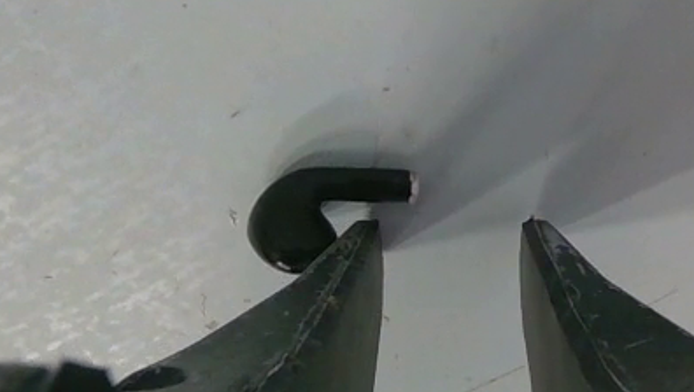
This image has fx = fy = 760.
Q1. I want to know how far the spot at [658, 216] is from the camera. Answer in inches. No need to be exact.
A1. 6 in

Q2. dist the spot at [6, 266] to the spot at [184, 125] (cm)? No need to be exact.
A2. 5 cm

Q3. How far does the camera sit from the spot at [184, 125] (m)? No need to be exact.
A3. 0.14 m

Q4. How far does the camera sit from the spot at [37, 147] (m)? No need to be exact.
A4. 0.14 m

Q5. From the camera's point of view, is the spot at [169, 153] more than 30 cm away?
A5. nope

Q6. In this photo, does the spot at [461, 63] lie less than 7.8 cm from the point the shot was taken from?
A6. nope

